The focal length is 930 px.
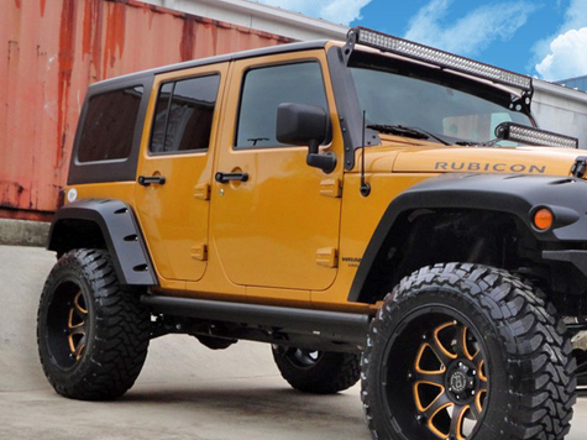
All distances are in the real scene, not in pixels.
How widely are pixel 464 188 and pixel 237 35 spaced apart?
925cm

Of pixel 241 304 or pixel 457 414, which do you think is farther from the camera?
pixel 241 304

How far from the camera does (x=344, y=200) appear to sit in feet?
14.5

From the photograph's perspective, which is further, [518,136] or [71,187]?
[71,187]

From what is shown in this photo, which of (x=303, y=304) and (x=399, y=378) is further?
(x=303, y=304)

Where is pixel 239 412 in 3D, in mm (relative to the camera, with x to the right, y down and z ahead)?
(-332, 1198, 5892)

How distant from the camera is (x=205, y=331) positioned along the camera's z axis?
5.81 metres

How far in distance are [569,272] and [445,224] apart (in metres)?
0.60

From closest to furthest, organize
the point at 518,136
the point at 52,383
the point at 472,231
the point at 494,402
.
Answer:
the point at 494,402 < the point at 472,231 < the point at 518,136 < the point at 52,383

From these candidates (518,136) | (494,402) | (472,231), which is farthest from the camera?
(518,136)

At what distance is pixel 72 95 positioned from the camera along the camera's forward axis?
11246mm

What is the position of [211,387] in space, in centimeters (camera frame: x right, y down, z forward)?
(-62, 129, 731)

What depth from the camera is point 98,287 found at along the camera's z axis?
582cm

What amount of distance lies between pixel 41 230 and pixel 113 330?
538cm

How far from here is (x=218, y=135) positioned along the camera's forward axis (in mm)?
5380

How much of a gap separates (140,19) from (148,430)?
7.76 meters

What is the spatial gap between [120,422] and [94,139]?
2.22 meters

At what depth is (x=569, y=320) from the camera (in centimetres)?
394

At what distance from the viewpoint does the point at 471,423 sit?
17.9ft

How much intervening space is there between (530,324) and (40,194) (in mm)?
8465

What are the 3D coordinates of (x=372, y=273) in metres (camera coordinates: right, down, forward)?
(0.36, 0.25, 4.26)

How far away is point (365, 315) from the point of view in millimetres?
4331

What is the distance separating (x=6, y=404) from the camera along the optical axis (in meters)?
5.84
